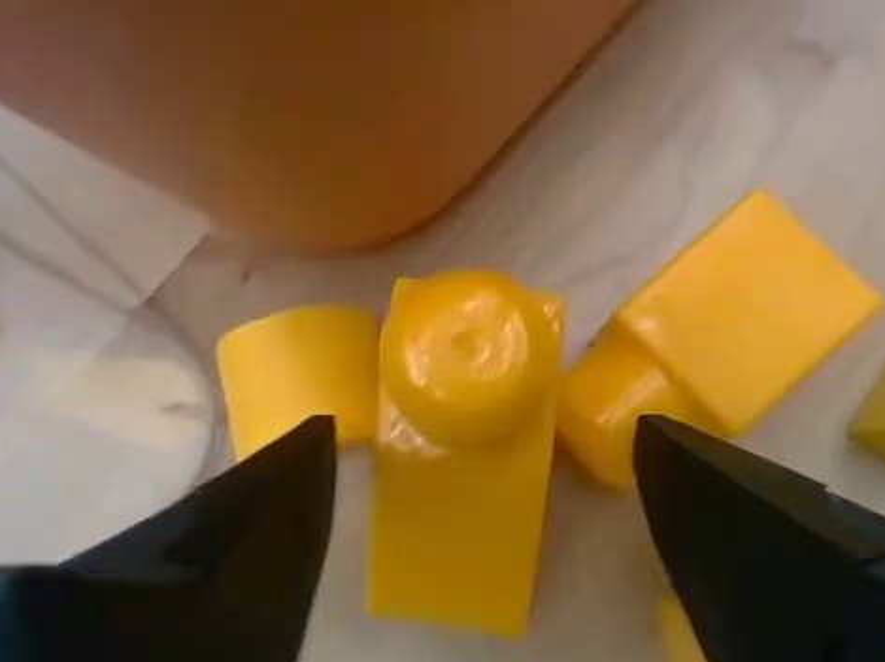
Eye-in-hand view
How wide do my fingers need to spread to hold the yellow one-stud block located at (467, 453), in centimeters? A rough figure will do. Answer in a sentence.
The width of the yellow one-stud block located at (467, 453) is 3 centimeters.
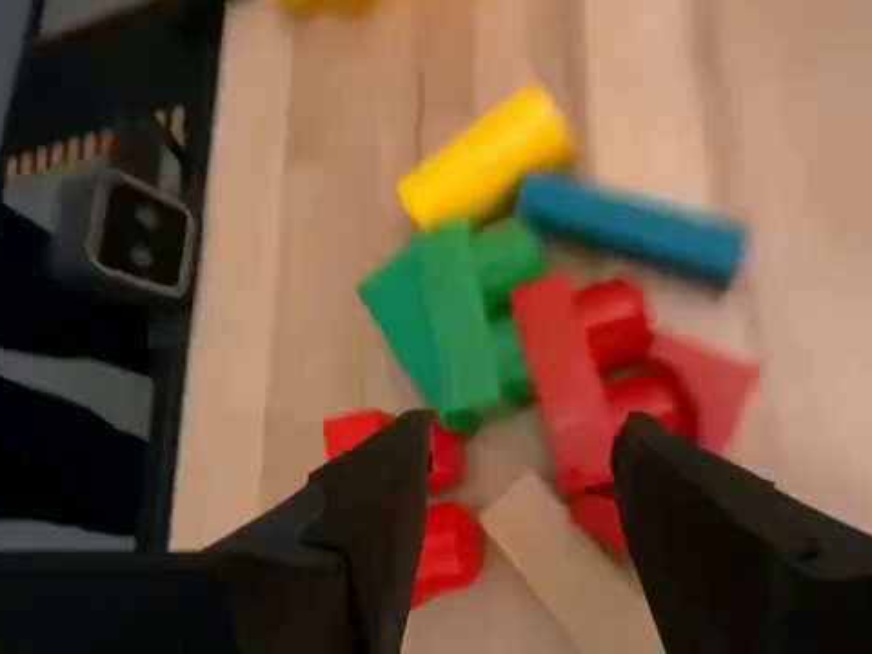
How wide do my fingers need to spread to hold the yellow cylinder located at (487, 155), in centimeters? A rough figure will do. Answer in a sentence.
The width of the yellow cylinder located at (487, 155) is 3 centimeters.
